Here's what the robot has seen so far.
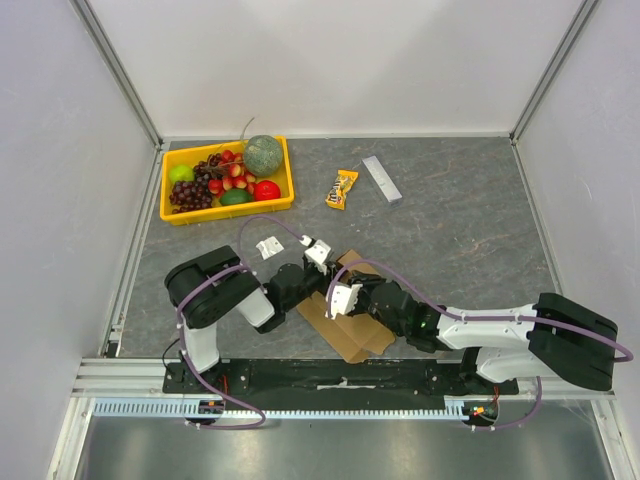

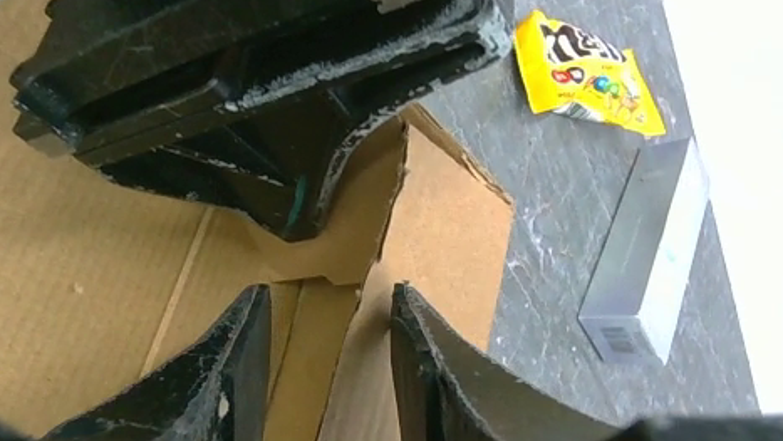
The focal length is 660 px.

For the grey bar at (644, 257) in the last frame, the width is 6 cm.
